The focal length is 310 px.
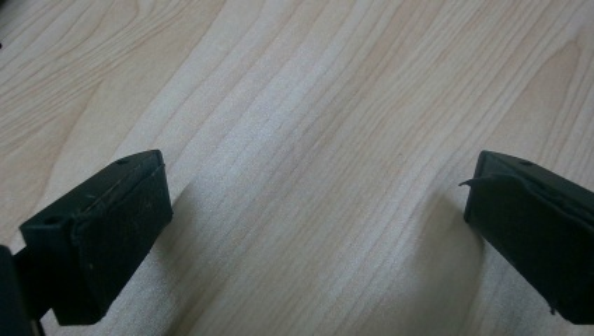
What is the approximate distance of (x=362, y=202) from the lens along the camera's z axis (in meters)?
0.10

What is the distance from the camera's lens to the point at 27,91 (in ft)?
0.37

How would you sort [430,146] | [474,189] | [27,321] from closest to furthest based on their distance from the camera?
1. [27,321]
2. [474,189]
3. [430,146]

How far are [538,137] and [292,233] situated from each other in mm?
94

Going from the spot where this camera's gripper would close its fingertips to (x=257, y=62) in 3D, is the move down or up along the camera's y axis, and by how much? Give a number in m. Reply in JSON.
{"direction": "up", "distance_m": 0.043}

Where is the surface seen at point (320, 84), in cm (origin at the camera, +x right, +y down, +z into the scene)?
(0.9, -3.2, 11.5)

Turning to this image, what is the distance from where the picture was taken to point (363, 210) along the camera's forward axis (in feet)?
0.32

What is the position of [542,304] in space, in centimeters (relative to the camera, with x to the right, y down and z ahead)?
(7.1, 3.9, 8.7)

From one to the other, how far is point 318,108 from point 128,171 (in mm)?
66

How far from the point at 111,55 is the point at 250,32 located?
0.183ft

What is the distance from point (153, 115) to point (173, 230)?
0.04 meters

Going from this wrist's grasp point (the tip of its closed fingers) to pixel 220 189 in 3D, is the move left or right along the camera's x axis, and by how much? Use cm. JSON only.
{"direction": "left", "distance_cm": 3.5}

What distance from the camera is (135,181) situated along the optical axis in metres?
0.07

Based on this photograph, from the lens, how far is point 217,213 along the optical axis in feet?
0.31

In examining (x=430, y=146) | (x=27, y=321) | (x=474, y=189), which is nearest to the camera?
(x=27, y=321)

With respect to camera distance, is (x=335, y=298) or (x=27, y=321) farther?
(x=335, y=298)

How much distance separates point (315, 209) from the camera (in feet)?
0.32

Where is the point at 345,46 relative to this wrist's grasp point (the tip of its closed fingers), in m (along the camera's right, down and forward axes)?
(0.010, -0.051, 0.011)

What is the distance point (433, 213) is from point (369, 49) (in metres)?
0.07

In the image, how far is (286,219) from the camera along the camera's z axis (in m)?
0.10

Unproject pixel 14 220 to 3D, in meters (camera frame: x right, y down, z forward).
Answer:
(-0.088, 0.016, 0.094)

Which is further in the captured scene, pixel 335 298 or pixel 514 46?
pixel 514 46

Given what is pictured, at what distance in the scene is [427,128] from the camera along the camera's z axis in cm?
10.8

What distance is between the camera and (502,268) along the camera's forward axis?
0.09m

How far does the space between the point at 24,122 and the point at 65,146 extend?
1.9 cm

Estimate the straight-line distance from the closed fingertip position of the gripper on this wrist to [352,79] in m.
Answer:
0.04
